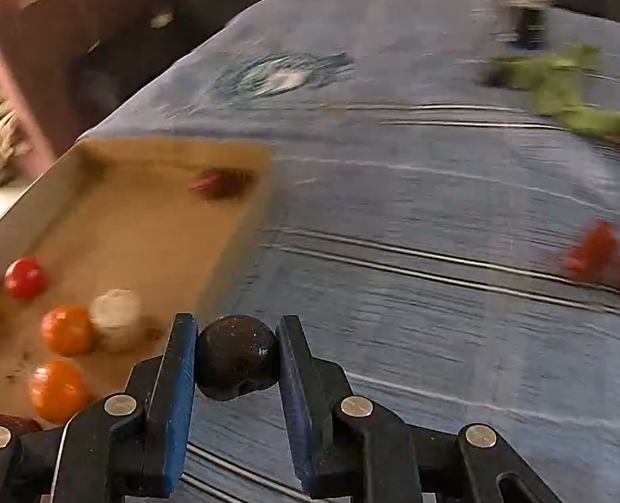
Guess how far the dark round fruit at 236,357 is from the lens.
Approximately 10.9 cm

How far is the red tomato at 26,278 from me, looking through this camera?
Approximately 24.0 cm

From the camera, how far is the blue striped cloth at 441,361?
Approximately 20.5 cm

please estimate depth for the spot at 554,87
Approximately 32.7 cm

